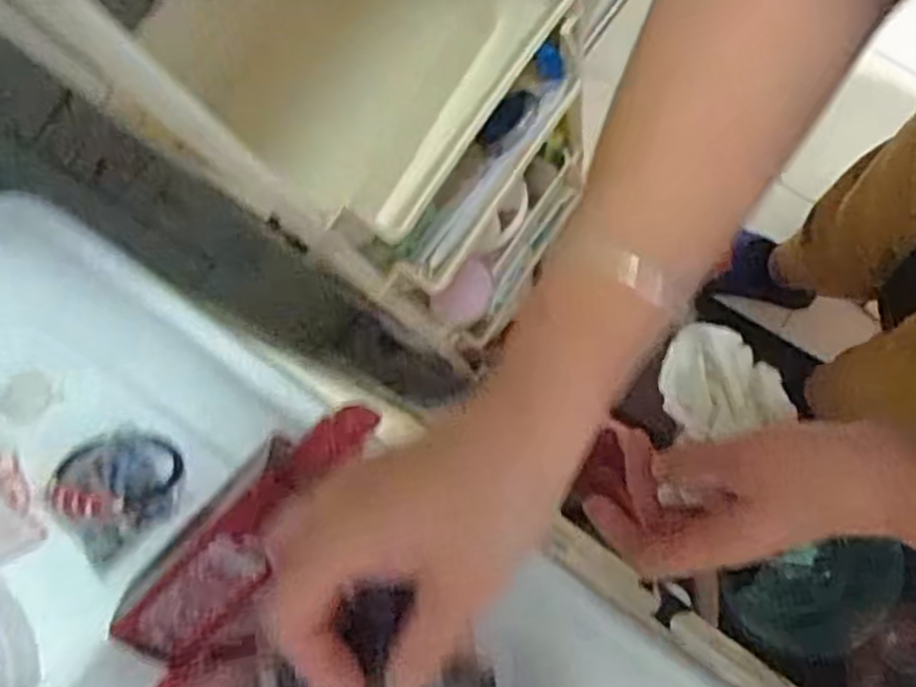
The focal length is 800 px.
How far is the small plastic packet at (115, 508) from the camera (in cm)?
45.3
